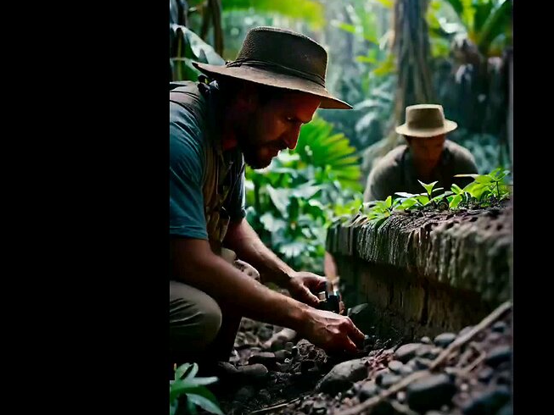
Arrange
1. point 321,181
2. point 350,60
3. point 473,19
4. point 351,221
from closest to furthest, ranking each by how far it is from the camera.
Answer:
point 351,221 < point 473,19 < point 321,181 < point 350,60

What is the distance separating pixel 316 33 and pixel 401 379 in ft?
11.8

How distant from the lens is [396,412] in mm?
1250

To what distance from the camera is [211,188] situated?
6.72 feet

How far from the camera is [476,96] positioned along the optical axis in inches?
145

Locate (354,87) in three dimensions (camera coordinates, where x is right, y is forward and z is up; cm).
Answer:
(106, 808, 165)

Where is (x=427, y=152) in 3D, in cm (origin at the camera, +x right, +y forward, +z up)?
(71, 277, 26)

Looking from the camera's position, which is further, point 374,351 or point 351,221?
point 351,221

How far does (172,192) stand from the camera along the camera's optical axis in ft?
5.35

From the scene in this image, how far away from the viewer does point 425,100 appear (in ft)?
10.5

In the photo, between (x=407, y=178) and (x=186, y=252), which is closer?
(x=186, y=252)

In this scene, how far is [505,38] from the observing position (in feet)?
13.1

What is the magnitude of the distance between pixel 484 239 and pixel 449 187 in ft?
5.18

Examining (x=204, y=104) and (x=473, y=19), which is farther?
(x=473, y=19)

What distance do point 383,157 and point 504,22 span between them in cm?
145

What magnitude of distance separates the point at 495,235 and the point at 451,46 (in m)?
2.90

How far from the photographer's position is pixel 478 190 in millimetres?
1731

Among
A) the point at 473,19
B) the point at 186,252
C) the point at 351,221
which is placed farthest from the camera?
the point at 473,19

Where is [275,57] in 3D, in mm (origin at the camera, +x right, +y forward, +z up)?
(-5, 1899, 480)

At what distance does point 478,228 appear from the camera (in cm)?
132

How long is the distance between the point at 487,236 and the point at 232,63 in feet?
3.58

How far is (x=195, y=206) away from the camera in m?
1.67

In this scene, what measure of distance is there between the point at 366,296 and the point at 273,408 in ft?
2.90
